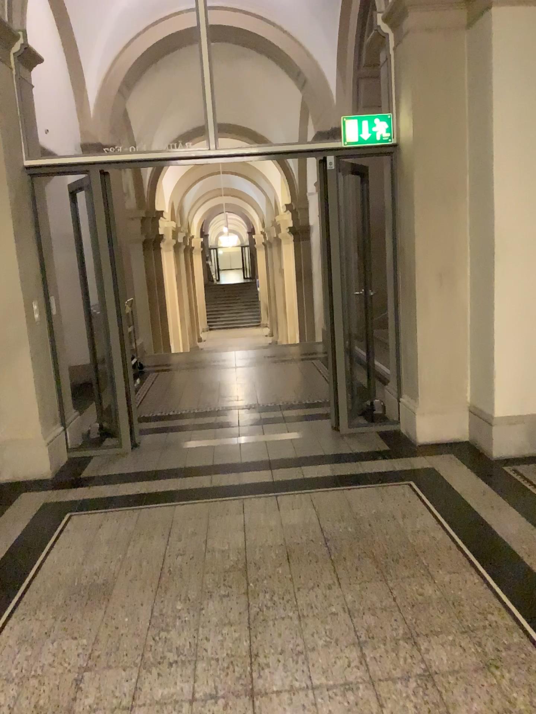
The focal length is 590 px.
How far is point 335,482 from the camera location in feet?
12.3

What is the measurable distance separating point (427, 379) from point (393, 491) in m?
1.10

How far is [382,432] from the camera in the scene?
183 inches

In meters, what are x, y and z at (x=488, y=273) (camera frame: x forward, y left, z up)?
(3.79, -1.40, 0.52)

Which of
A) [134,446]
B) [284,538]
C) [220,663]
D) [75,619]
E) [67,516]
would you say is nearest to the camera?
[220,663]

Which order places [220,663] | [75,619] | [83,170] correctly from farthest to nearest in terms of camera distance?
1. [83,170]
2. [75,619]
3. [220,663]

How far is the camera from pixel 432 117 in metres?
3.98

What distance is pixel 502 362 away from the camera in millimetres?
3799

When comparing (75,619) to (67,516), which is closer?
(75,619)

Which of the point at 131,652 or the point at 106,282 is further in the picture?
the point at 106,282

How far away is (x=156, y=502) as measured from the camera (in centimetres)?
361

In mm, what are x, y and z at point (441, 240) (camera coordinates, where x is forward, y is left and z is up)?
(4133, -1197, 802)

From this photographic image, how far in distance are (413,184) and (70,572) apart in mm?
3198

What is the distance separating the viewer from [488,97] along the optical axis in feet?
12.0

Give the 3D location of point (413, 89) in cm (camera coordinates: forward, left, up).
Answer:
(395, -96, 177)

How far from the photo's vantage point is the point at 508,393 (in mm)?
3822

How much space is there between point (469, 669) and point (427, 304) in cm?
270

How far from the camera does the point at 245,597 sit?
2.53 m

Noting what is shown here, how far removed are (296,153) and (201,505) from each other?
8.61 feet

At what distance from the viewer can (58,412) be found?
4.74m

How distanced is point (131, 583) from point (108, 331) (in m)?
2.22

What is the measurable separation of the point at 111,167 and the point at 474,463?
3258mm

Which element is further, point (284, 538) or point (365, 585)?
point (284, 538)
